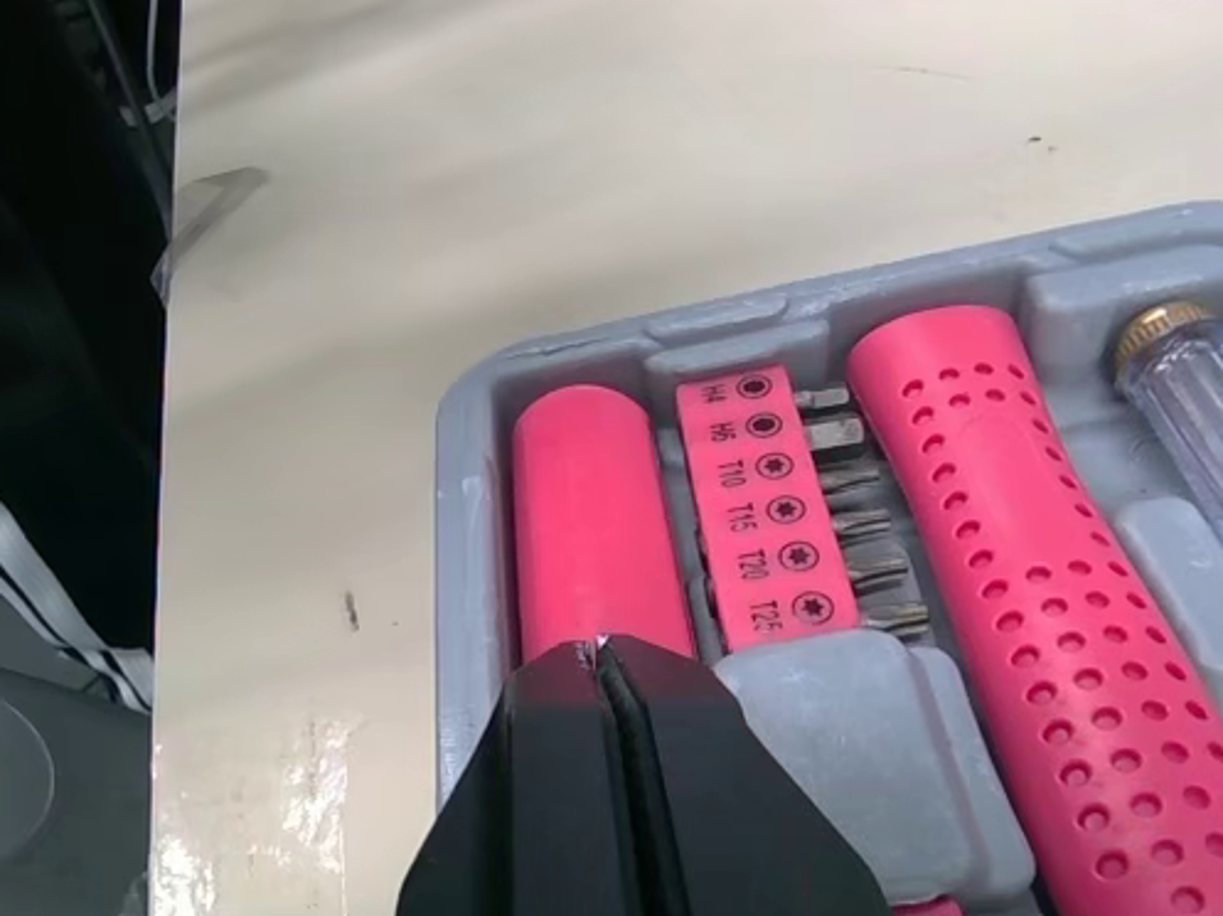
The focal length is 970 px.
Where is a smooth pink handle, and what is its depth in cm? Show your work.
Pixel: (1145, 813)
Edges: (999, 758), (1193, 675)
Apparent span = sqrt((1193 - 999)**2 + (758 - 675)**2) = 211 px
Real span ~ 2.2 cm
Depth = focal length * real span / apparent span = 970 * 2.2 / 211 = 10.1 cm
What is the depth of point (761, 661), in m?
0.108
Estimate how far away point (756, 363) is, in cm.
13.7
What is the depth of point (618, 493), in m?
0.126
